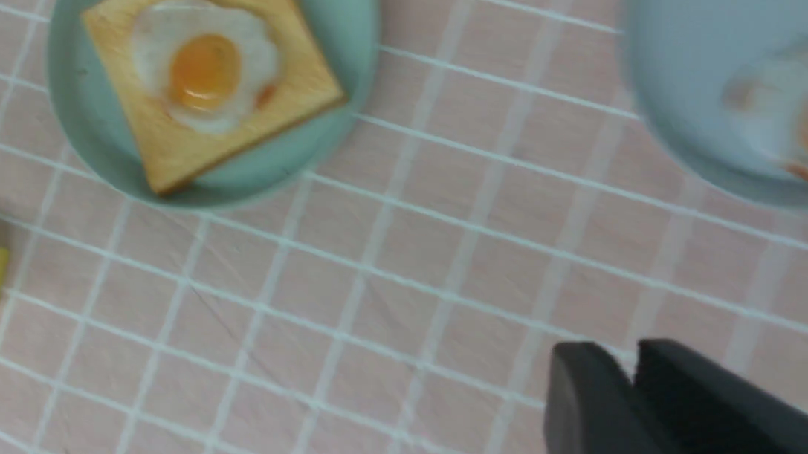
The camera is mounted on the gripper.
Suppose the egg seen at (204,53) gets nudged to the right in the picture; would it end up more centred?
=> Yes
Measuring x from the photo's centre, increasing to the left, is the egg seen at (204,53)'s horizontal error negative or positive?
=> Positive
